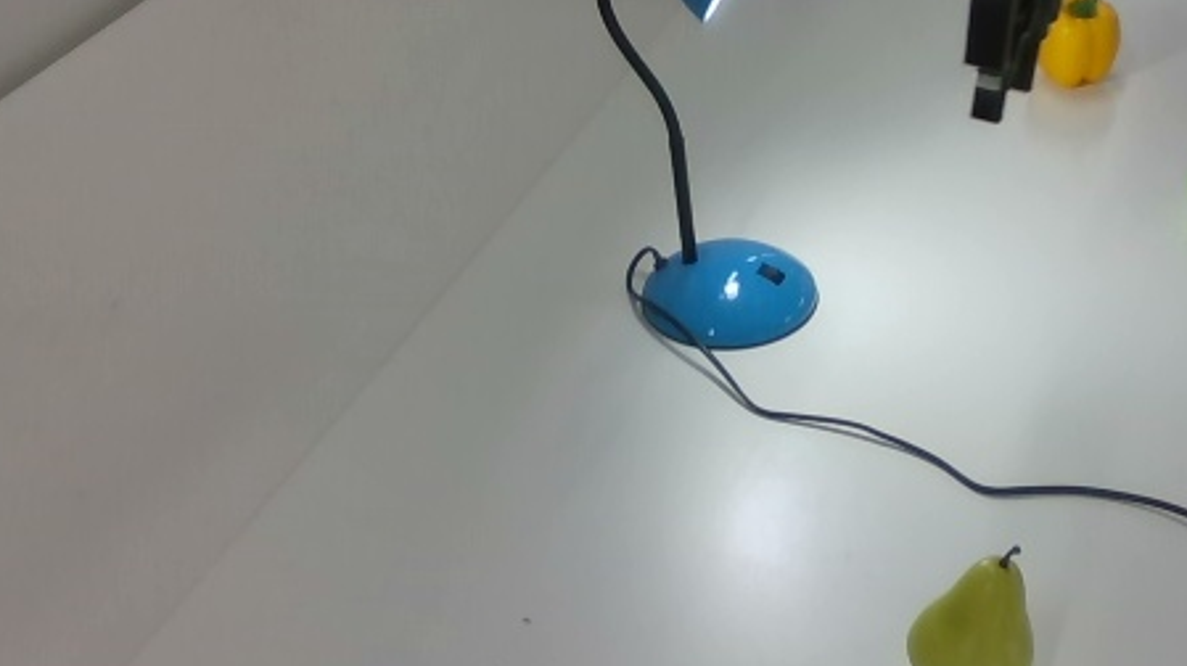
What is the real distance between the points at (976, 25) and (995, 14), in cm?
1.5
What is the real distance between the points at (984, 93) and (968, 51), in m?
0.040
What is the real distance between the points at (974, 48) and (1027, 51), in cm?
9.0
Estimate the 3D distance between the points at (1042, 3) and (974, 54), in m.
0.076
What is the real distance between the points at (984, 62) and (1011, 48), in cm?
2.4
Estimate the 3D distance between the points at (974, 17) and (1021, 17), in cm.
4.3
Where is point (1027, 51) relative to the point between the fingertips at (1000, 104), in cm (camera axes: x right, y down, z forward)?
1.9, -3.7, 0.3
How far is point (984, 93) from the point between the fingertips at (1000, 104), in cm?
4.8
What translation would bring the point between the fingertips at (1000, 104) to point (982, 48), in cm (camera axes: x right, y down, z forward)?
-2.1, -2.8, -5.5
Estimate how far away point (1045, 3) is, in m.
1.074
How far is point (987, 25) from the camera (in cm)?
101.4
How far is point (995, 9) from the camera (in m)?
1.001
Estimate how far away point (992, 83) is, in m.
1.054
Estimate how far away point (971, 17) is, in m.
1.013
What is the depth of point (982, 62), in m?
1.032
